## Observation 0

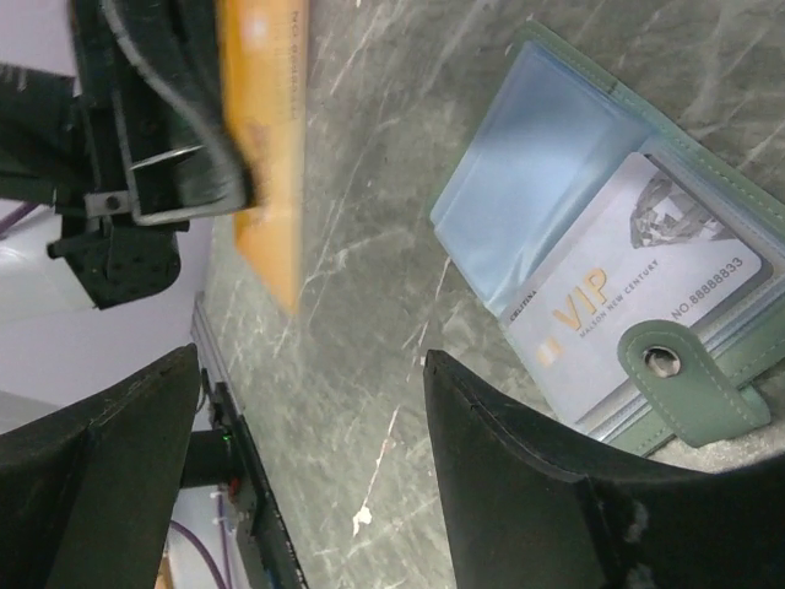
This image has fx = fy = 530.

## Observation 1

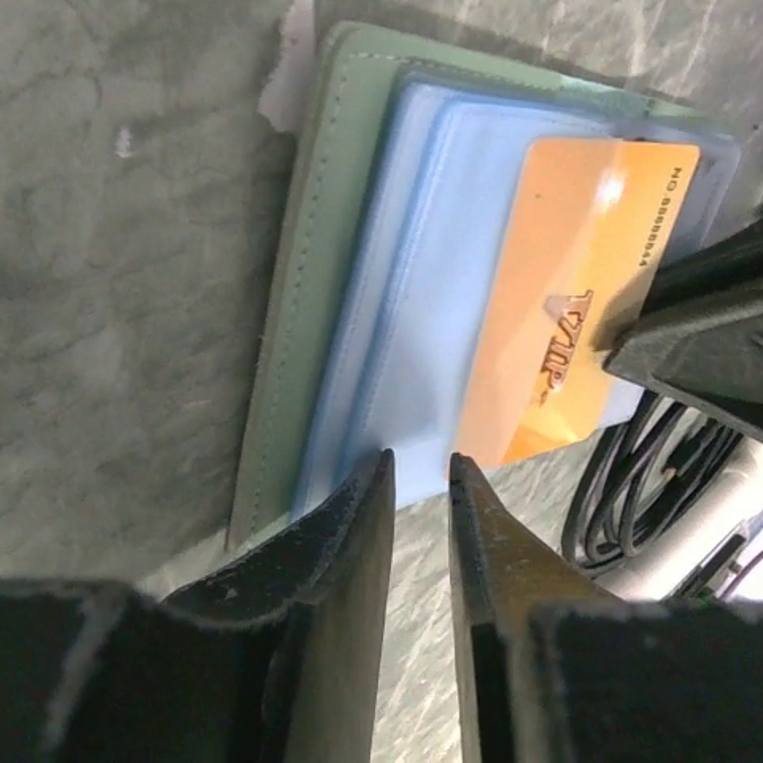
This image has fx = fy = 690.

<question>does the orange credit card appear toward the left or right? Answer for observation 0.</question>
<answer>left</answer>
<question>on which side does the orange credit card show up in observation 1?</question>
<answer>right</answer>
